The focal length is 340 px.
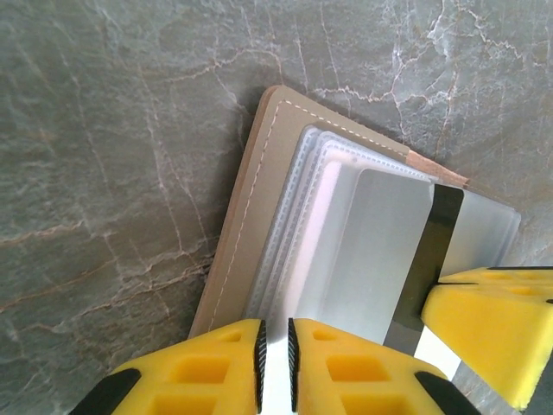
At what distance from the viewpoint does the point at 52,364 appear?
7.6 cm

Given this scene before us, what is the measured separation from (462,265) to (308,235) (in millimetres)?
90

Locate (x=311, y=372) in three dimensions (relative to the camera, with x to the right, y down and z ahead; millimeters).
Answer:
(7, 31, 63)

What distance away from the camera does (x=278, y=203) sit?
0.284 ft

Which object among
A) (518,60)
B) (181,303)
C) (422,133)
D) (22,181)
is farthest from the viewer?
(518,60)

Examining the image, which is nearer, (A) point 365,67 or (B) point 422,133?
(A) point 365,67

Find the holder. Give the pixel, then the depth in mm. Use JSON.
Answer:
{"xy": [244, 216], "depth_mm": 83}

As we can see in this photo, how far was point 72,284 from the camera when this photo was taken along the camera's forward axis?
7.3 centimetres

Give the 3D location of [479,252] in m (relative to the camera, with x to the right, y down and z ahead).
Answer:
(0.093, 0.020, 0.151)

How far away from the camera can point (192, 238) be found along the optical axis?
0.280 feet

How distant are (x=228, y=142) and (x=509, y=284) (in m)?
0.114

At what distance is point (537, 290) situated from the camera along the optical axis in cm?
11.4

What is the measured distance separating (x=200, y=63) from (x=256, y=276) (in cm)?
5.3

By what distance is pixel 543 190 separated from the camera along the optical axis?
0.197 metres

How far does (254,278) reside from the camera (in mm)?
89

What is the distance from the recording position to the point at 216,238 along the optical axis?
0.293 ft

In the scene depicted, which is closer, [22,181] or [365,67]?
[22,181]
